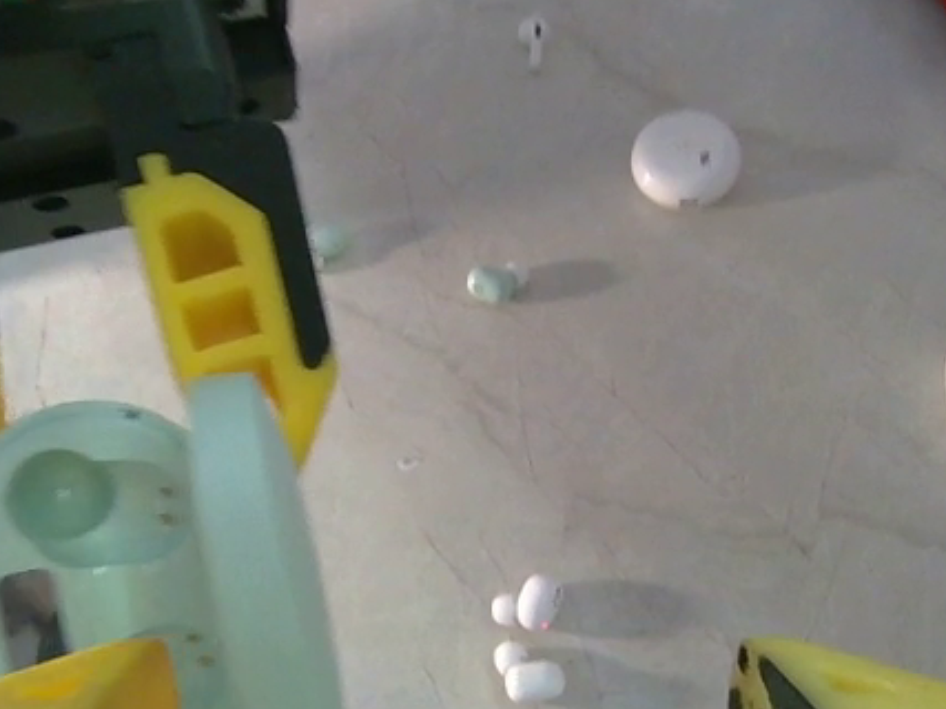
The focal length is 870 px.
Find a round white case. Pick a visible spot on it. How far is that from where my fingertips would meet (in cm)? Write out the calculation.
Where the fingertips would meet: pixel (451, 685), depth ≈ 9.3 cm
Round white case: pixel (687, 158), depth ≈ 39.4 cm
Forward = object depth − fingertip depth = 39.4 − 9.3 = 30.1 cm
Right of the fingertips ≈ 11.2 cm
Down from the fingertips ≈ -12.5 cm
Straight-line distance = √(forward² + right² + down²) = √(30.1² + 11.2² + (-12.5)²) = 34.5 cm
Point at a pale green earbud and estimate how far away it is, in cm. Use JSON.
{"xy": [495, 282], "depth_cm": 39.1}
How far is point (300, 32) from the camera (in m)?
0.503
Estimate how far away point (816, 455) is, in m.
0.345
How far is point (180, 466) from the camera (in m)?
0.128
